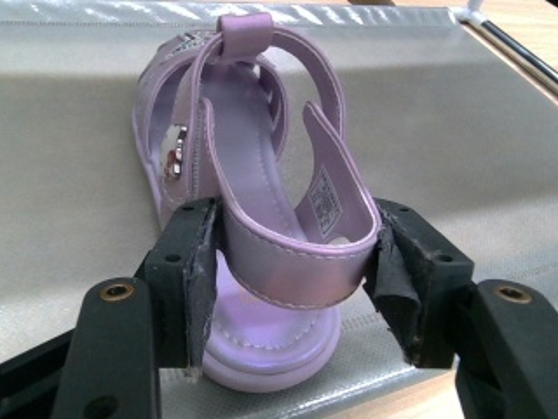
[request] Which one's nearer, the spot at (35, 178) or the spot at (49, 49)?
[reply] spot at (35, 178)
[request] Determine whether the spot at (421, 96) or the spot at (267, 370) is closer to the camera.
[reply] spot at (267, 370)
[request] Estimate how far the spot at (49, 49) lies from the spot at (75, 201) in the physical scene. Measure in metres.
[reply] 0.117
[request] Is it the spot at (546, 187) or the spot at (75, 201) that's farther from the camera?
[reply] spot at (546, 187)
[request] Estimate the camera's range to the spot at (351, 395). Measure in metres.
[reply] 0.122
[request] The spot at (351, 395) to the spot at (35, 178), how far (metres)?
[reply] 0.148
